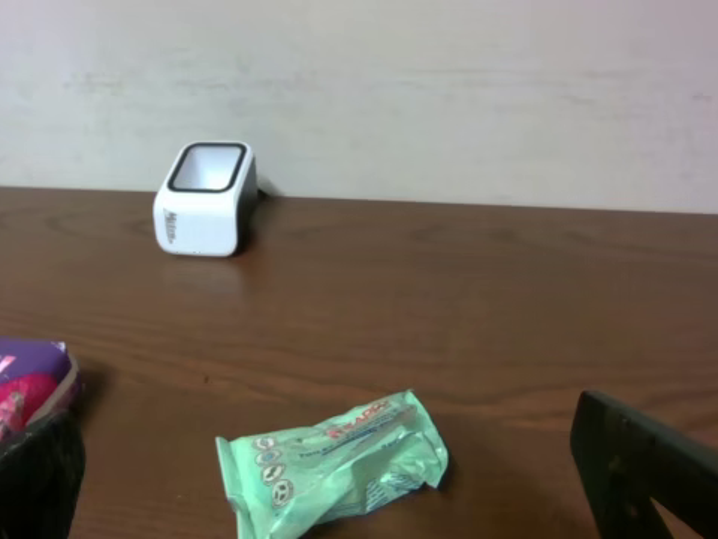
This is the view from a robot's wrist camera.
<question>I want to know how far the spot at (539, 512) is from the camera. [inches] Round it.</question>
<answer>10</answer>
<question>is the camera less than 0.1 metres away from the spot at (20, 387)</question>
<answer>nope</answer>
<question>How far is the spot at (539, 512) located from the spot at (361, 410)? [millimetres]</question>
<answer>106</answer>
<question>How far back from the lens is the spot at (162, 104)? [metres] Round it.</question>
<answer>0.58</answer>
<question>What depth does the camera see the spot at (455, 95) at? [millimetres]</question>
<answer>544</answer>
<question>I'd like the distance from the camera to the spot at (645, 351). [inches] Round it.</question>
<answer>15</answer>
